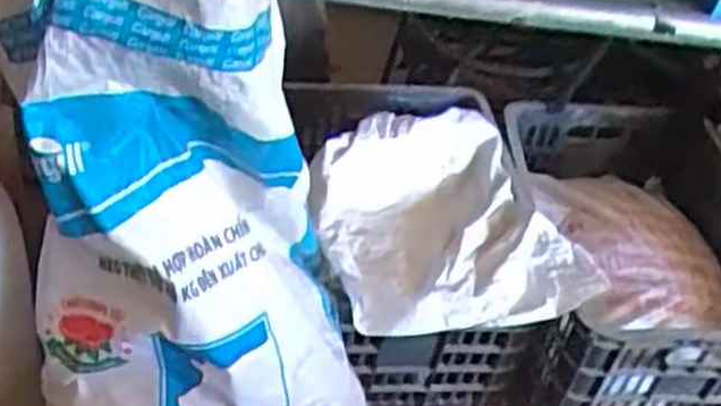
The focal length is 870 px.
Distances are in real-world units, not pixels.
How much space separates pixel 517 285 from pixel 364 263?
0.184m

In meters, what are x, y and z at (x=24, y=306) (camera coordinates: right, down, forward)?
(-0.362, 0.112, 0.913)

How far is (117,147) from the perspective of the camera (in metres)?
0.733

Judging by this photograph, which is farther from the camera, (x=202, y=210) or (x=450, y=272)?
(x=450, y=272)

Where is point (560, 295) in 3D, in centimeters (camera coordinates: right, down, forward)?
(23.5, 10.9, 106.8)

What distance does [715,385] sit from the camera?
1.208m

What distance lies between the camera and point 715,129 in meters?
1.471

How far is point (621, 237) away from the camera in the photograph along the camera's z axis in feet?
4.408

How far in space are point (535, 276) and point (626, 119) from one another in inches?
19.74

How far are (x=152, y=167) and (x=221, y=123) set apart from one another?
0.076 metres

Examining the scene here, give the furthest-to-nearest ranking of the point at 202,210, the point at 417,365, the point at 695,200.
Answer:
1. the point at 695,200
2. the point at 417,365
3. the point at 202,210

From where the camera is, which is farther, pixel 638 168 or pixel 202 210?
pixel 638 168

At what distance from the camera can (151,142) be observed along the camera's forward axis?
0.756m

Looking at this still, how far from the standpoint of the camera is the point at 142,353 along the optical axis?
826 millimetres

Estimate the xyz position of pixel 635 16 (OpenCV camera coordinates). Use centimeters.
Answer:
(27.4, -18.8, 90.7)

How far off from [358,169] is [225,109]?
41.4 centimetres

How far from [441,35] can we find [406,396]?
64.8 centimetres

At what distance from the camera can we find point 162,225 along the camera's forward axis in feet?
2.518

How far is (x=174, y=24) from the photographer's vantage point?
631mm

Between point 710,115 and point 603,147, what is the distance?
167 mm

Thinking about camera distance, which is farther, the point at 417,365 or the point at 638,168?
the point at 638,168

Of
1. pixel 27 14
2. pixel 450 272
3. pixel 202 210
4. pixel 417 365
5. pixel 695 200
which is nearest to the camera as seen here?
pixel 27 14

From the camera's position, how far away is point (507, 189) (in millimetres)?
1179
